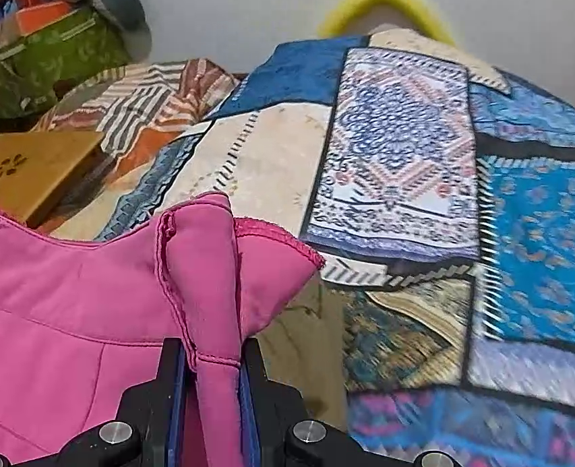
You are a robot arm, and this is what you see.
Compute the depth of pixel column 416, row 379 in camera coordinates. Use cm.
The image puts pixel column 416, row 379 at a depth of 22.7 centimeters.
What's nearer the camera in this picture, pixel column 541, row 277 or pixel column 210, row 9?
In this photo, of pixel column 541, row 277 and pixel column 210, row 9, the one closer to the camera is pixel column 541, row 277.
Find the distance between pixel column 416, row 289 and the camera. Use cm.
Pixel column 416, row 289 lies at roughly 32.2 centimeters from the camera.
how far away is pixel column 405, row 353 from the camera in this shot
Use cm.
By my estimate, pixel column 405, row 353 is 25.1 centimeters from the camera.
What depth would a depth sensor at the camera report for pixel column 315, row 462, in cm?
The distance between the lens and pixel column 315, row 462 is 7.0 centimeters.
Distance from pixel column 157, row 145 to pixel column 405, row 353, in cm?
The Euclidean distance from pixel column 405, row 353 to pixel column 157, row 145 measures 63.3 centimeters.
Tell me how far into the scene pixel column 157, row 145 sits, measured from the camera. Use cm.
Seen from the camera, pixel column 157, row 145 lies at a depth of 74.3 centimeters.
